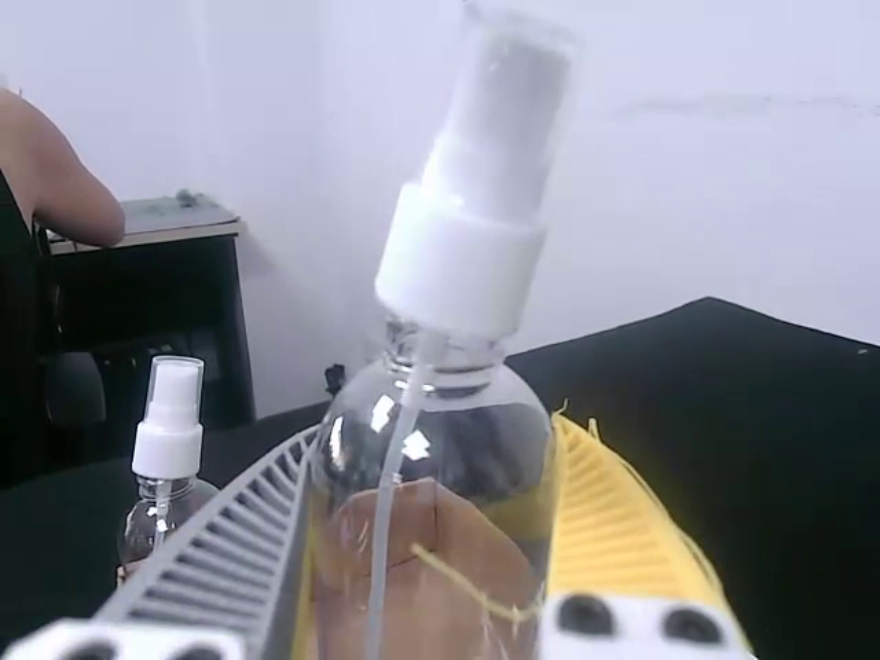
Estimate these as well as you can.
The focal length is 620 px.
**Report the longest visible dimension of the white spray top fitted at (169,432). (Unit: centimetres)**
4.5 centimetres

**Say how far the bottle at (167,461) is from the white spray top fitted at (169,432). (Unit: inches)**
0.4 inches

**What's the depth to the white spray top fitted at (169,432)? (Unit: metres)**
0.231 metres

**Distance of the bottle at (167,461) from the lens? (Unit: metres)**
0.233 metres

